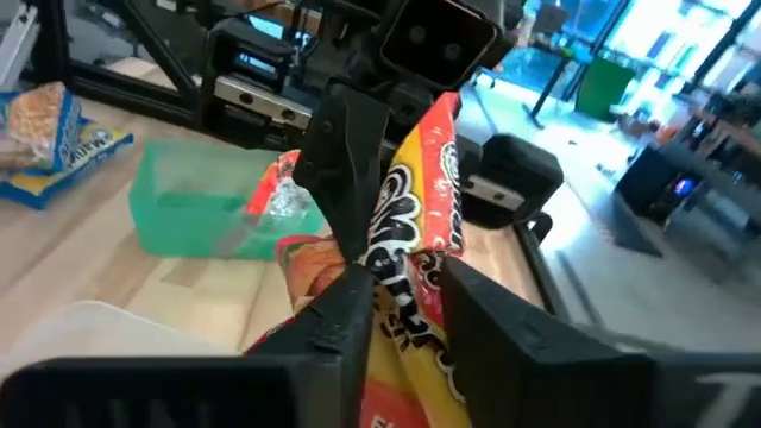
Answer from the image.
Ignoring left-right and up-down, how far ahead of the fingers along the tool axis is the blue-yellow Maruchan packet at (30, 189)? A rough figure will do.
That'd be 26 cm.
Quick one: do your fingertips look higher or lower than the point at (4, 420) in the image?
In the image, the fingertips appear higher than the point at (4, 420).
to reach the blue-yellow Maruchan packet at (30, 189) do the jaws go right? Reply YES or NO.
NO
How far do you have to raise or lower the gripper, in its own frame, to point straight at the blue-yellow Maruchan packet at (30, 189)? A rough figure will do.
It's 5 cm down.
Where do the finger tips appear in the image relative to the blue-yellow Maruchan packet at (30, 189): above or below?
In the image, the finger tips are below the blue-yellow Maruchan packet at (30, 189).
